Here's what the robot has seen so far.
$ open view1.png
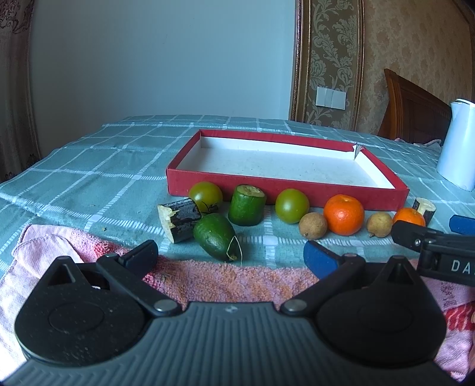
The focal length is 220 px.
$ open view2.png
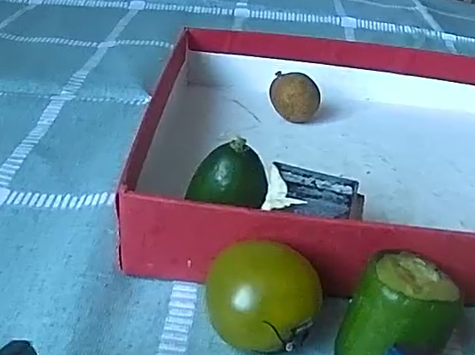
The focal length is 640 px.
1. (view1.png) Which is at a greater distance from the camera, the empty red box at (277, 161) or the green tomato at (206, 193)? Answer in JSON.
{"result": "empty red box"}
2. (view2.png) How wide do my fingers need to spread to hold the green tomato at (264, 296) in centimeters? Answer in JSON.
{"result_cm": 3.4}
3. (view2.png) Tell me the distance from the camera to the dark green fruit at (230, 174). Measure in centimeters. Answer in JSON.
{"result_cm": 21.4}
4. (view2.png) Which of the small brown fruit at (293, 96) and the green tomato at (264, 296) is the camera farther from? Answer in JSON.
{"result": "small brown fruit"}
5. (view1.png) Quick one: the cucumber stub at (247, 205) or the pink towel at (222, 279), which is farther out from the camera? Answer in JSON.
{"result": "cucumber stub"}
